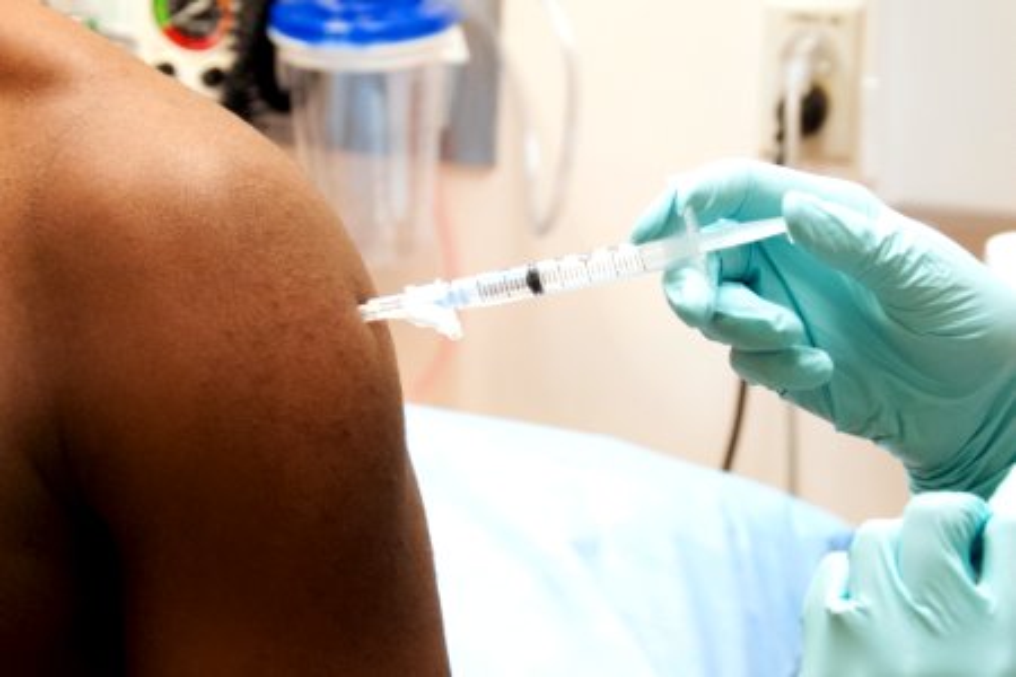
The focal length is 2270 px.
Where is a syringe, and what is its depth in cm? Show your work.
Pixel: (558, 274)
Opposite edges: (364, 319), (784, 224)
Apparent size = √((784 - 364)² + (319 - 224)²) = 431 px
Real size ≈ 13.8 cm
Distance from the camera = focal length × real size / apparent size = 2270 × 13.8 / 431 = 72.7 cm
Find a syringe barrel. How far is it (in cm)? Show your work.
Pixel: (549, 276)
Opposite edges: (450, 296), (642, 258)
Apparent size = √((642 - 450)² + (296 - 258)²) = 196 px
Real size ≈ 6.3 cm
Distance from the camera = focal length × real size / apparent size = 2270 × 6.3 / 196 = 73.0 cm
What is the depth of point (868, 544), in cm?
73.1
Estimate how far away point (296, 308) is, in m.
0.657
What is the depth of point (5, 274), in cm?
65.9
